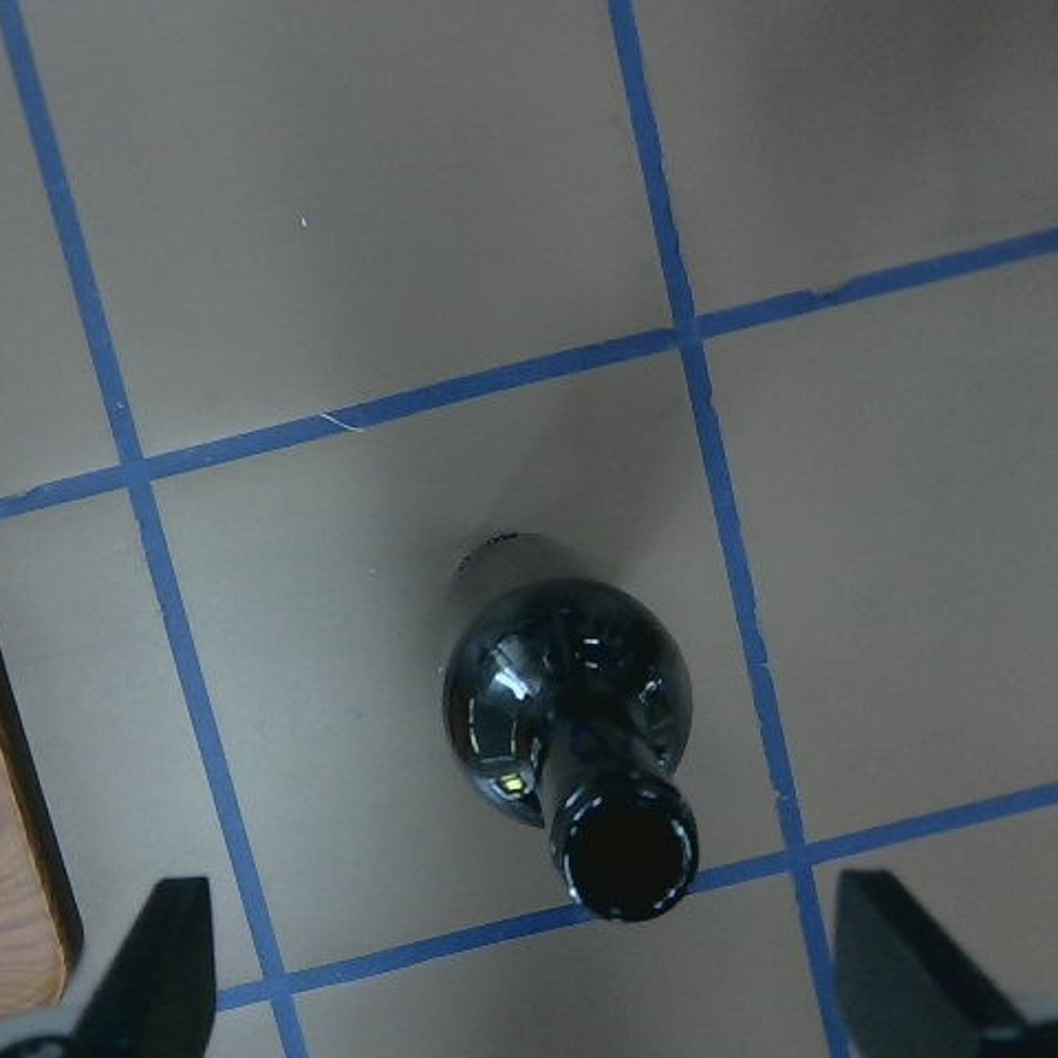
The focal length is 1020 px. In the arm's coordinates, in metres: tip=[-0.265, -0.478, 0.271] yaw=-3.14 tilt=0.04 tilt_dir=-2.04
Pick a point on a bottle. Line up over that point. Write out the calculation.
Bottle: at (567, 693)
Spot straight below the gripper: (478, 704)
Error right in the picture ~ 0.023 m
Error up in the picture ~ 0.005 m
Picture right, in the arm's axes = (cos(yaw), sin(yaw)) = (cos(-3.14), sin(-3.14)) = (-1.000, -0.002)
Picture up, in the arm's axes = (-sin(yaw), cos(yaw)) = (0.002, -1.000)
Move = error right * picture right + error up * picture up = 0.023 * (-1.000, -0.002) + 0.005 * (0.002, -1.000) = (-0.023, -0.005) m
Goal = tip + move = (-0.265, -0.478) + (-0.023, -0.005) = (-0.288, -0.483) m
Distance to move = sqrt((-0.023)**2 + (-0.005)**2) = 0.024 m
Lined up before moving (within 0.02 m)? 0.024 >= 0.02, so no
